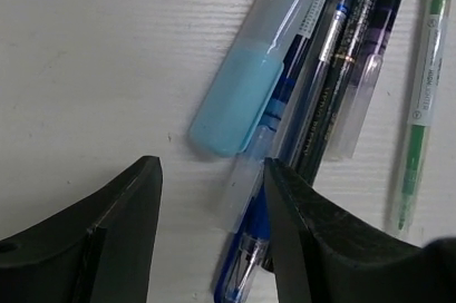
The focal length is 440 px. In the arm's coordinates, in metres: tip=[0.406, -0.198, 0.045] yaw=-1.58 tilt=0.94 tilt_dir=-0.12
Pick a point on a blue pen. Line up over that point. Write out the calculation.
Blue pen: at (241, 184)
Spot straight below the gripper: (203, 161)
Offset right in the image ≈ 0.016 m
Offset up in the image ≈ -0.010 m
Image right, in the arm's axes = (cos(yaw), sin(yaw)) = (cos(-1.58), sin(-1.58)) = (-0.009, -1.000)
Image up, in the arm's axes = (-sin(yaw), cos(yaw)) = (1.000, -0.009)
Move = offset right * image right + offset up * image up = 0.016 * (-0.009, -1.000) + (-0.010) * (1.000, -0.009) = (-0.010, -0.016) m
Goal = tip + move = (0.406, -0.198) + (-0.010, -0.016) = (0.396, -0.214) m
Distance to move = sqrt((-0.010)^2 + (-0.016)^2) = 0.019 m
Lined up already (within 0.02 m)? 0.019 < 0.02, so yes
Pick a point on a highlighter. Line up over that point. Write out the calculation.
Highlighter: at (231, 109)
Spot straight below the gripper: (203, 161)
Offset right in the image ≈ 0.009 m
Offset up in the image ≈ 0.020 m
Image right, in the arm's axes = (cos(yaw), sin(yaw)) = (cos(-1.58), sin(-1.58)) = (-0.009, -1.000)
Image up, in the arm's axes = (-sin(yaw), cos(yaw)) = (1.000, -0.009)
Move = offset right * image right + offset up * image up = 0.009 * (-0.009, -1.000) + 0.020 * (1.000, -0.009) = (0.020, -0.009) m
Goal = tip + move = (0.406, -0.198) + (0.020, -0.009) = (0.426, -0.207) m
Distance to move = sqrt(0.020^2 + (-0.009)^2) = 0.022 m
Lined up already (within 0.02 m)? 0.022 >= 0.02, so no
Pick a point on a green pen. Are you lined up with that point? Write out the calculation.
Green pen: at (427, 74)
Spot straight below the gripper: (203, 161)
Offset right in the image ≈ 0.096 m
Offset up in the image ≈ 0.036 m
Image right, in the arm's axes = (cos(yaw), sin(yaw)) = (cos(-1.58), sin(-1.58)) = (-0.009, -1.000)
Image up, in the arm's axes = (-sin(yaw), cos(yaw)) = (1.000, -0.009)
Move = offset right * image right + offset up * image up = 0.096 * (-0.009, -1.000) + 0.036 * (1.000, -0.009) = (0.035, -0.096) m
Goal = tip + move = (0.406, -0.198) + (0.035, -0.096) = (0.441, -0.294) m
Distance to move = sqrt(0.035^2 + (-0.096)^2) = 0.102 m
Lined up (within 0.02 m)? 0.102 >= 0.02, so no
